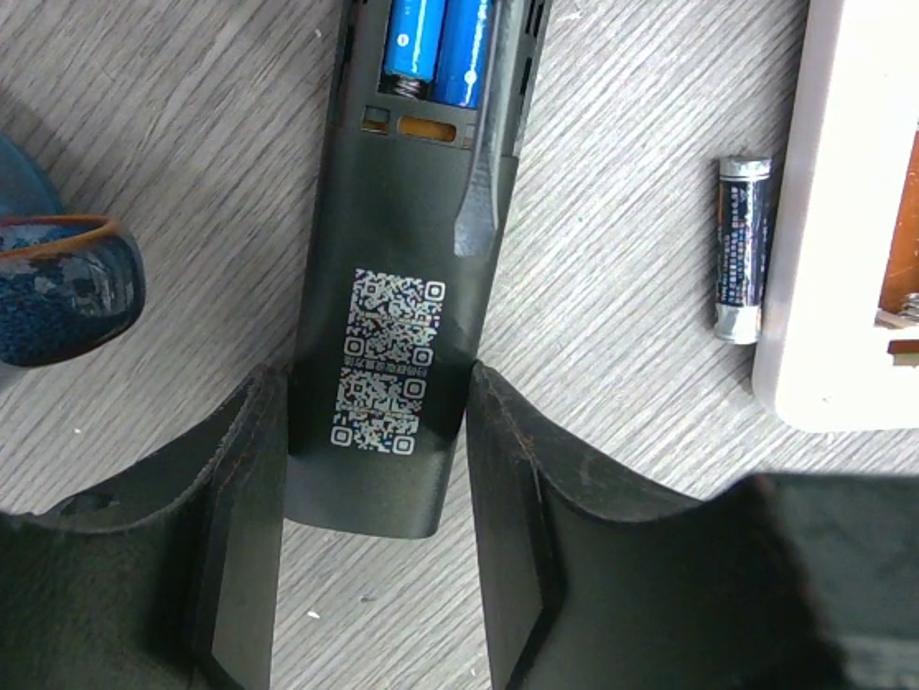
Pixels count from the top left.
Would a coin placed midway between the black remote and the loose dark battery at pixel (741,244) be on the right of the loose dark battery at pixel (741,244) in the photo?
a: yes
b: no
b: no
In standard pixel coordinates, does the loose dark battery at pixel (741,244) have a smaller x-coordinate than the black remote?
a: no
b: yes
a: no
